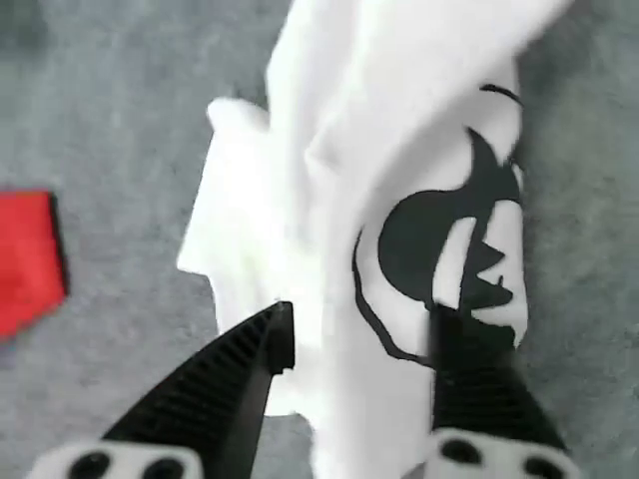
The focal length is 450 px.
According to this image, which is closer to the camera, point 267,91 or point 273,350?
point 273,350

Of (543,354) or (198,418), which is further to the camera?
(543,354)

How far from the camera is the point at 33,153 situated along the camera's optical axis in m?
0.183

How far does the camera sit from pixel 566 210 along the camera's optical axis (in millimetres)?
184

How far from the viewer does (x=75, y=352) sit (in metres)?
0.190

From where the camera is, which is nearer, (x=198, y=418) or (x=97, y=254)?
(x=198, y=418)

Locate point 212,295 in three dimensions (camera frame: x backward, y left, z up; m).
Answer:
(-0.188, 0.040, -0.025)

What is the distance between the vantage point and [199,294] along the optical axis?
0.616 ft

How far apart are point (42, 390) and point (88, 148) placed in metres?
0.103

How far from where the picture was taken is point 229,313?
7.27 inches

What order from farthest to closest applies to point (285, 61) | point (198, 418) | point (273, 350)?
point (285, 61) > point (273, 350) > point (198, 418)

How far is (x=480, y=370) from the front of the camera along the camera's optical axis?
0.318 feet

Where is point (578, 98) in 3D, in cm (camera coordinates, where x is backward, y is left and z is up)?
(-18.0, -10.7, 5.4)

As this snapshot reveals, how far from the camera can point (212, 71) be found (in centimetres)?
18.0

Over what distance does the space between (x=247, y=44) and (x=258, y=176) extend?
53mm

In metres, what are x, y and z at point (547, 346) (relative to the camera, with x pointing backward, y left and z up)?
(-0.191, -0.100, -0.047)

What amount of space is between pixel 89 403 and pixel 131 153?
0.350ft

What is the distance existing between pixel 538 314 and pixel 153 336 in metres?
0.160

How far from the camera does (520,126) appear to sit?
17.8 cm

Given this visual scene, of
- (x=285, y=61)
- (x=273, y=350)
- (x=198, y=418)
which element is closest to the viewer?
(x=198, y=418)

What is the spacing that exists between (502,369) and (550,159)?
0.387 ft

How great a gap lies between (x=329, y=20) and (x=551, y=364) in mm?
165

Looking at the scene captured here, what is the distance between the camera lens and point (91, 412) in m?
0.193
